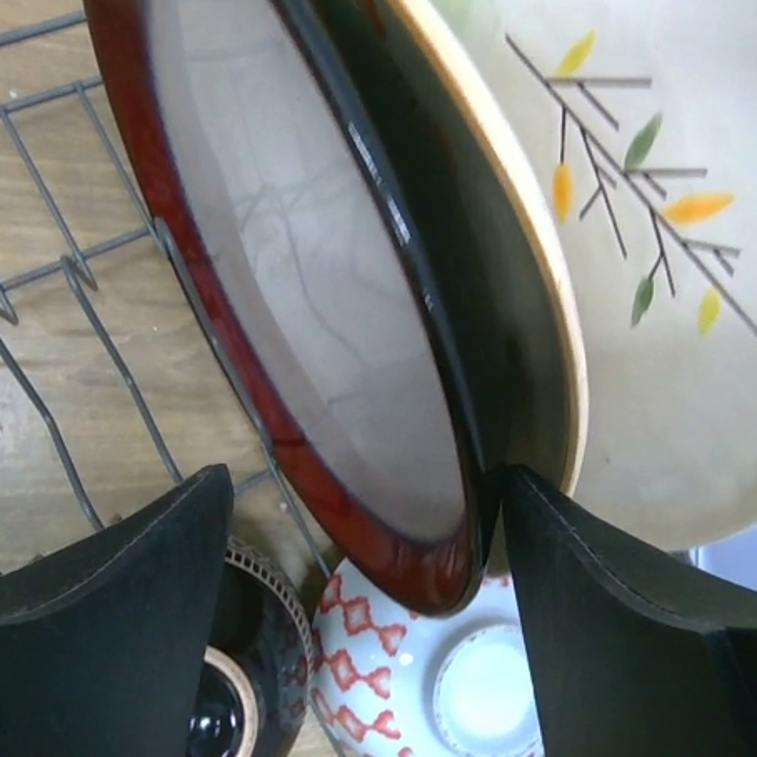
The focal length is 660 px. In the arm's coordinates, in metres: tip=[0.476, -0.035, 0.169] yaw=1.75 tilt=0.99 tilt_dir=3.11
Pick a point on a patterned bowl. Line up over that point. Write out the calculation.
Patterned bowl: pixel (429, 697)
Spot straight below the gripper: (288, 468)
Error right in the picture ~ 0.043 m
Error up in the picture ~ -0.081 m
Picture right, in the arm's axes = (cos(yaw), sin(yaw)) = (cos(1.75), sin(1.75)) = (-0.178, 0.984)
Picture up, in the arm's axes = (-sin(yaw), cos(yaw)) = (-0.984, -0.178)
Move = error right * picture right + error up * picture up = 0.043 * (-0.178, 0.984) + (-0.081) * (-0.984, -0.178) = (0.072, 0.057) m
Goal = tip + move = (0.476, -0.035) + (0.072, 0.057) = (0.548, 0.022) m
Distance to move = sqrt(0.072**2 + 0.057**2) = 0.092 m
Lined up before moving (within 0.02 m)? 0.092 >= 0.02, so no
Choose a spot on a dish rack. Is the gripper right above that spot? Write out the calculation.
Dish rack: pixel (37, 389)
Spot straight below the gripper: (288, 468)
Error right in the picture ~ -0.099 m
Error up in the picture ~ 0.033 m
Picture right, in the arm's axes = (cos(yaw), sin(yaw)) = (cos(1.75), sin(1.75)) = (-0.178, 0.984)
Picture up, in the arm's axes = (-sin(yaw), cos(yaw)) = (-0.984, -0.178)
Move = error right * picture right + error up * picture up = -0.099 * (-0.178, 0.984) + 0.033 * (-0.984, -0.178) = (-0.015, -0.103) m
Goal = tip + move = (0.476, -0.035) + (-0.015, -0.103) = (0.461, -0.138) m
Distance to move = sqrt((-0.015)**2 + (-0.103)**2) = 0.104 m
Lined up (within 0.02 m)? 0.104 >= 0.02, so no
